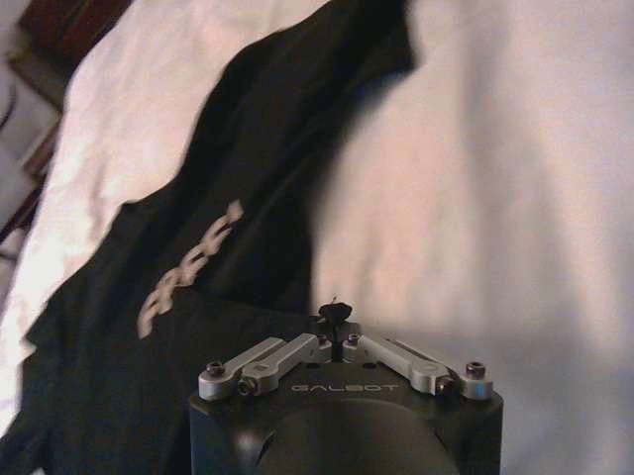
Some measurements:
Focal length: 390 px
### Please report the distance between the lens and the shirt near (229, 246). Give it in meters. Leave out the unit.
0.371

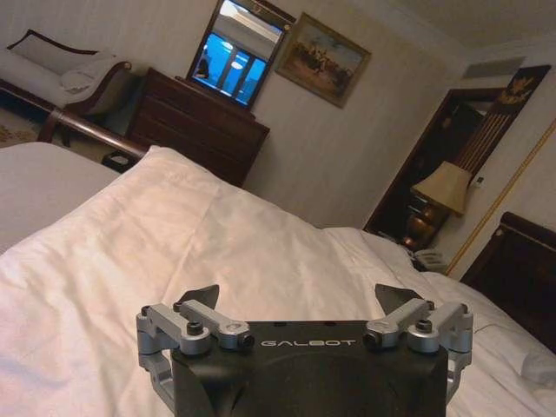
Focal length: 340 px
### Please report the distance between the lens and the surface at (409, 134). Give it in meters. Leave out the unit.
3.793

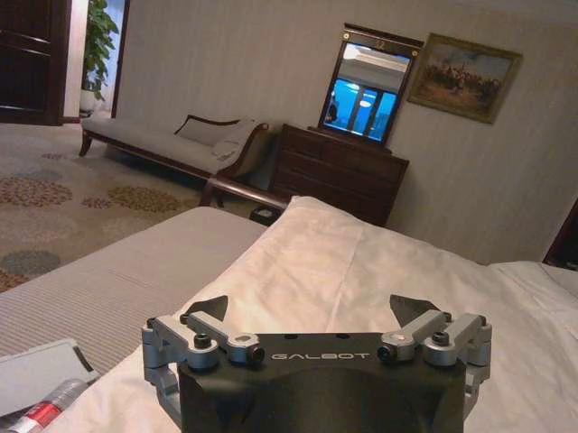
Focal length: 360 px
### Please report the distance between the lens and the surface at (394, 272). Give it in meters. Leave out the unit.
1.209

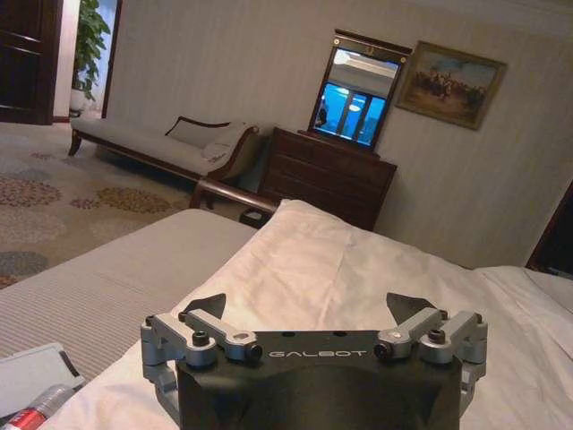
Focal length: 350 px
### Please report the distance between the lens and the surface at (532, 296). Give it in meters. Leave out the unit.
1.381

